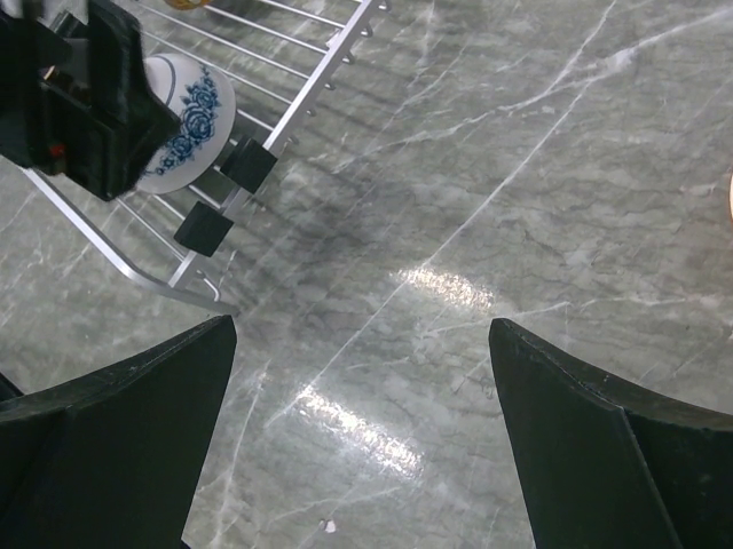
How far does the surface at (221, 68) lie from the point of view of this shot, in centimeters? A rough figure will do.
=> Around 44 centimeters.
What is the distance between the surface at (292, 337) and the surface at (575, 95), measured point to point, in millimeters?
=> Around 261 millimeters.
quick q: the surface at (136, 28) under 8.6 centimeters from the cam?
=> No.
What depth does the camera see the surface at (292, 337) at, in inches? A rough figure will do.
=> Around 13 inches.
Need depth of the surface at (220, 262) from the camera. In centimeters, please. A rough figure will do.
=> Around 38 centimeters.
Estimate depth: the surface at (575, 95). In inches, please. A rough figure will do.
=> Around 12 inches.
